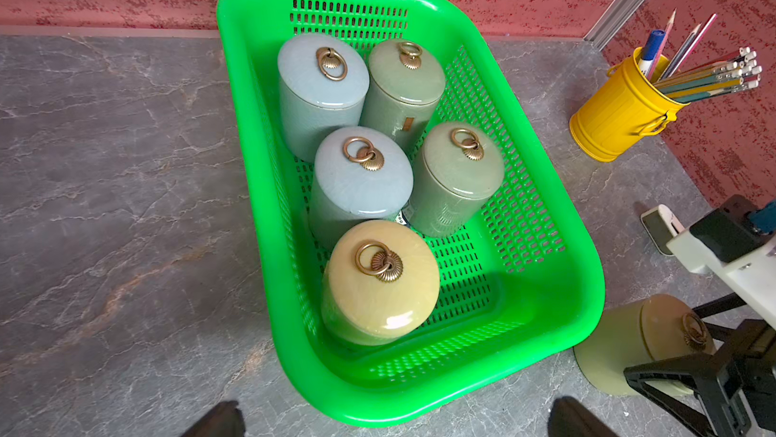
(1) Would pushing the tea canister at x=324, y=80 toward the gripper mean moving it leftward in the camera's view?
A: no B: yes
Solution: A: no
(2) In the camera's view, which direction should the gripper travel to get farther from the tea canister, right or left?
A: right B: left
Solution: A: right
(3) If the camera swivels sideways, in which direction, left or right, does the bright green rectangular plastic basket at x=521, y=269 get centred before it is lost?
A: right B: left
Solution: A: right
